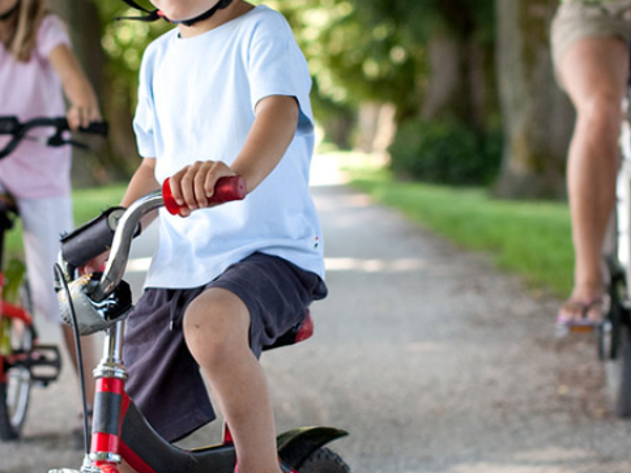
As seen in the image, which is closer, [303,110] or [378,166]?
[303,110]

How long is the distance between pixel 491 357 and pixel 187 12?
488 cm

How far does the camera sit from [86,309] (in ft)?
9.82

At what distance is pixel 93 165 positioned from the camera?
2428 cm

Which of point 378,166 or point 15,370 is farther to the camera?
point 378,166

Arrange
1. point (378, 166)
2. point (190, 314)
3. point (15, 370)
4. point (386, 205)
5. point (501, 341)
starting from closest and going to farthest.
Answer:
point (190, 314) → point (15, 370) → point (501, 341) → point (386, 205) → point (378, 166)

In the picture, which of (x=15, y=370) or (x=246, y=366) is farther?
(x=15, y=370)

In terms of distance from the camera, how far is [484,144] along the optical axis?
2945 centimetres

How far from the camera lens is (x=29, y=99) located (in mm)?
5664

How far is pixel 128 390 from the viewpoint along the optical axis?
326 centimetres

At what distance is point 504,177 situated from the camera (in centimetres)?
2078

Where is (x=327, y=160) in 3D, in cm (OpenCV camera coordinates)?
(35, -245, 4940)

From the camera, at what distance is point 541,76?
20403mm

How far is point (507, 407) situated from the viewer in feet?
21.5

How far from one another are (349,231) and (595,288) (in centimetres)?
1064

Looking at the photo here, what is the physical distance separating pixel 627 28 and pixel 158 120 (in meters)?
2.96

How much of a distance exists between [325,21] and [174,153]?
34410 millimetres

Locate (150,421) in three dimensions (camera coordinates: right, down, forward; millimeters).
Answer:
(-357, 401, 3289)

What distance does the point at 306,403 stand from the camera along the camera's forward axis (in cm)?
656

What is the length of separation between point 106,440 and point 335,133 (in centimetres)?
5910

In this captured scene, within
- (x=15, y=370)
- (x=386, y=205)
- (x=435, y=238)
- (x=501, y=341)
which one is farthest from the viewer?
(x=386, y=205)

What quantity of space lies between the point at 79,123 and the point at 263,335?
233cm

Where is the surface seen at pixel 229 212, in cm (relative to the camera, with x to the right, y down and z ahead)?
(-18, -5, 321)
